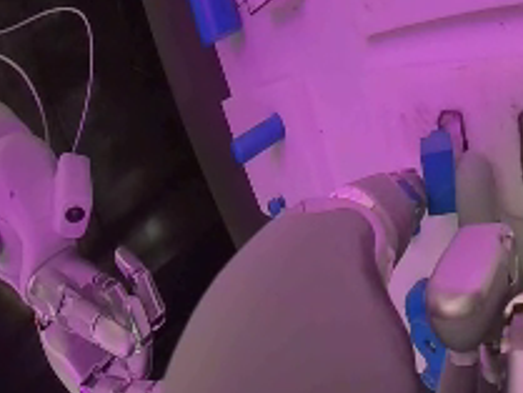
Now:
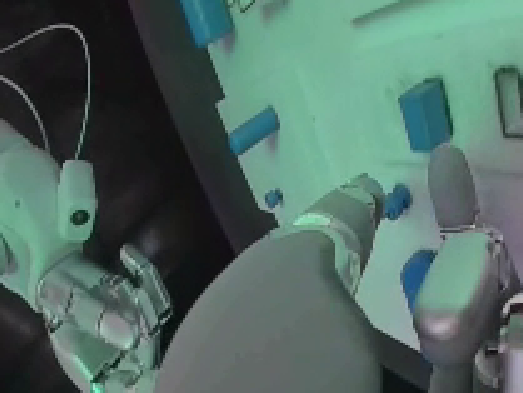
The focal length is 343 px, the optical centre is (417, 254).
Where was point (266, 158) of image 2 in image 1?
[271, 167]
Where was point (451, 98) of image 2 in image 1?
[470, 134]
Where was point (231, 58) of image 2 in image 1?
[239, 59]
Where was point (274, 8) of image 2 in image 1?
[284, 13]
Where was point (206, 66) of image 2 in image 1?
[213, 63]
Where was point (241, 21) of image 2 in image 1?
[250, 22]
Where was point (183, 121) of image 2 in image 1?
[189, 113]
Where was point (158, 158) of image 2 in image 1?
[163, 145]
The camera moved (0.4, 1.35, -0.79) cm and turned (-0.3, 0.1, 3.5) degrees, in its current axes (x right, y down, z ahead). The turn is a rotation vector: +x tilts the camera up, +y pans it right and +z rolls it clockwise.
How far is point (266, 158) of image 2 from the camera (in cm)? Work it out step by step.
In image 1: (271, 167)
Lens distortion: too large to triangulate
Estimated depth ~ 28.3 cm
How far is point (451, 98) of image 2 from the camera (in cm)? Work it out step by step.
In image 1: (470, 134)
Lens distortion: too large to triangulate
Estimated depth ~ 14.5 cm
